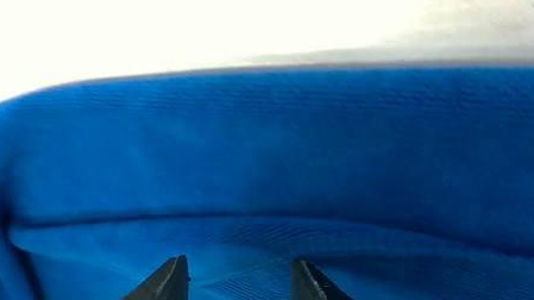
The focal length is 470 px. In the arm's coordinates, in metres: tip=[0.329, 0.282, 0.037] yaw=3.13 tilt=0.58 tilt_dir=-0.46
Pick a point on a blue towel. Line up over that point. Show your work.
Blue towel: pixel (448, 193)
Spot straight below the gripper: (268, 233)
Offset right in the picture: about 0.052 m
Offset up in the picture: about 0.031 m
Picture right, in the arm's axes = (cos(yaw), sin(yaw)) = (cos(3.13), sin(3.13)) = (-1.000, 0.012)
Picture up, in the arm's axes = (-sin(yaw), cos(yaw)) = (-0.012, -1.000)
Move = offset right * picture right + offset up * picture up = 0.052 * (-1.000, 0.012) + 0.031 * (-0.012, -1.000) = (-0.052, -0.030) m
Goal = tip + move = (0.329, 0.282) + (-0.052, -0.030) = (0.277, 0.252) m
Distance to move = sqrt((-0.052)^2 + (-0.030)^2) = 0.060 m
Lined up before the move (within 0.02 m)? 0.060 >= 0.02, so no
